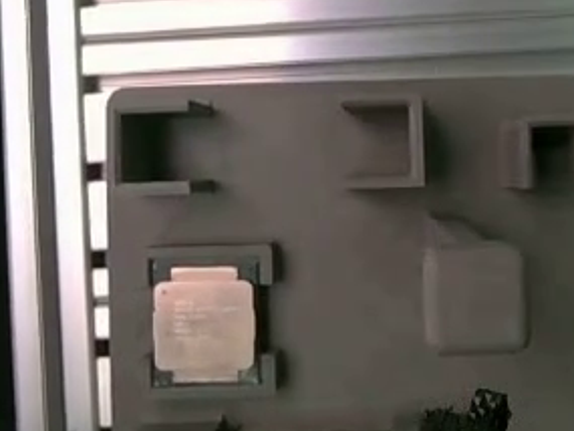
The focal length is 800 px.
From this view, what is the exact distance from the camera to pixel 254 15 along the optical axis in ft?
1.201

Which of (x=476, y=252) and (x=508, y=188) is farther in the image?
(x=508, y=188)

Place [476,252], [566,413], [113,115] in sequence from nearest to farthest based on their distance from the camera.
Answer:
1. [476,252]
2. [113,115]
3. [566,413]

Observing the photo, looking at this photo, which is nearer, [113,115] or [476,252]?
[476,252]

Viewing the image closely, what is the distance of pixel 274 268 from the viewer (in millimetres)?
366

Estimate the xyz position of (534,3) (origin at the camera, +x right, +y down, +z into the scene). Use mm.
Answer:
(113, -97, 348)

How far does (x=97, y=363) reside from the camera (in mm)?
386

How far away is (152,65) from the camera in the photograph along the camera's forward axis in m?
0.374

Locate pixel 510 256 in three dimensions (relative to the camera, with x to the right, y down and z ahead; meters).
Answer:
(0.061, 0.012, 0.215)

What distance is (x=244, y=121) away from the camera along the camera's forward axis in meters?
0.364

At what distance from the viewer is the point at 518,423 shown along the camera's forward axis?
35.7cm

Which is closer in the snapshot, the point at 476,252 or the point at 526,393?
the point at 476,252

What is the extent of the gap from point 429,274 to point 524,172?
11.1cm

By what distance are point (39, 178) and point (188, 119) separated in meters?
0.075

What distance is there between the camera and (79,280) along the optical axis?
1.263 ft

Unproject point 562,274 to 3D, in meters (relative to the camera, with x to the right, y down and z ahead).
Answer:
(0.124, 0.027, 0.351)

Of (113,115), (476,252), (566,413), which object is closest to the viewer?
(476,252)

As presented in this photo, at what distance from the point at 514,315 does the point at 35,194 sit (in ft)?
0.810

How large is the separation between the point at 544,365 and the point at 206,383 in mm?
149

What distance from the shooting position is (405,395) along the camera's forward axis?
362mm

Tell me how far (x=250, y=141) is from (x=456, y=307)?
169 millimetres

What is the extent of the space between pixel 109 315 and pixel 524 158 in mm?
197

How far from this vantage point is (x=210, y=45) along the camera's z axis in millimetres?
370
